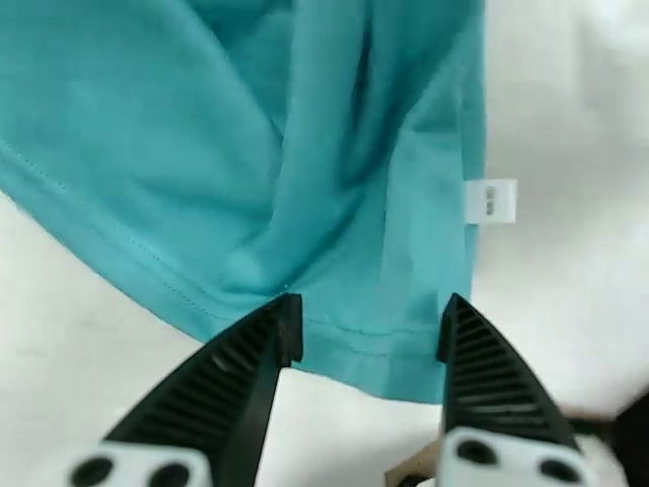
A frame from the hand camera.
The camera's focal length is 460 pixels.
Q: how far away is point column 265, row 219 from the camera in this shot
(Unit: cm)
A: 18.3 cm.
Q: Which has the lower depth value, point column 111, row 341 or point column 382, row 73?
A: Point column 382, row 73.
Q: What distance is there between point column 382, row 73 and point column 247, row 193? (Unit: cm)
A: 6.8 cm.
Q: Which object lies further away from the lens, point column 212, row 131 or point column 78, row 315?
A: Point column 78, row 315.
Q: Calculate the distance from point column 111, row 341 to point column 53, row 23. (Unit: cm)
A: 13.3 cm.
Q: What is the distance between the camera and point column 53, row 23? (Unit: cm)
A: 16.7 cm.
